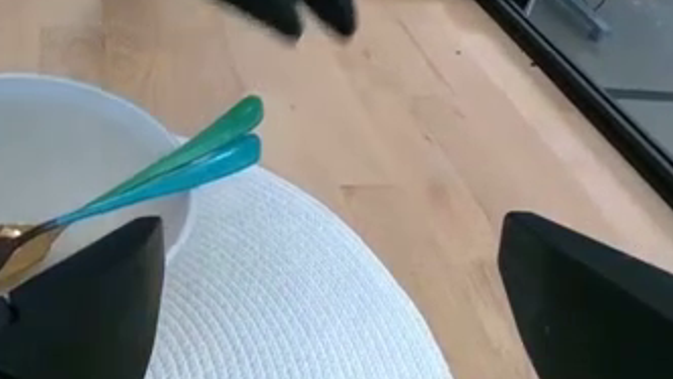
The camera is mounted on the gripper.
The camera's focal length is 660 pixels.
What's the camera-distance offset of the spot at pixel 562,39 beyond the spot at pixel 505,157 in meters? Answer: The spot at pixel 562,39 is farther from the camera than the spot at pixel 505,157 by 2.284 metres.
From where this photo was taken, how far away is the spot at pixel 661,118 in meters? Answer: Seen from the camera, the spot at pixel 661,118 lies at a depth of 2.482 metres.
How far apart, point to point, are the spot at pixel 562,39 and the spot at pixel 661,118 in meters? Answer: The distance separating the spot at pixel 562,39 and the spot at pixel 661,118 is roughly 0.526 metres.
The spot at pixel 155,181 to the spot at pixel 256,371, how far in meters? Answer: Measured in 3D, the distance from the spot at pixel 155,181 to the spot at pixel 256,371 is 0.100 metres.
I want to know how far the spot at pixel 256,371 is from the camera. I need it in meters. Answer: Seen from the camera, the spot at pixel 256,371 lies at a depth of 0.307 metres.
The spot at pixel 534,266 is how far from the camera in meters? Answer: In this image, the depth of the spot at pixel 534,266 is roughly 0.100 metres.
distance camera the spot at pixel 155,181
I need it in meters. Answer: The spot at pixel 155,181 sits 0.280 metres from the camera.
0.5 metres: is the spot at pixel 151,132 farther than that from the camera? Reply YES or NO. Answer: NO
